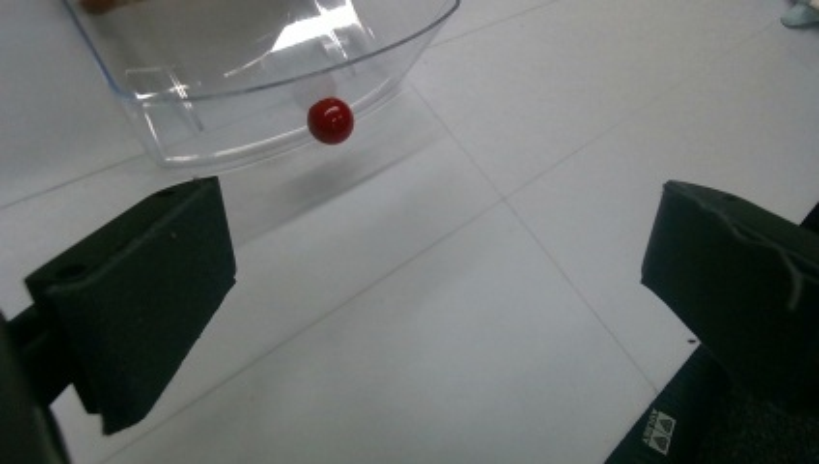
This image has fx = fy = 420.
What does the red knob located at (331, 120) measure across?
Answer: 0.016 metres
Tell me the distance from the viewpoint to the red knob located at (331, 120).
(A) 0.245 metres (B) 0.401 metres (C) 0.150 metres
Answer: C
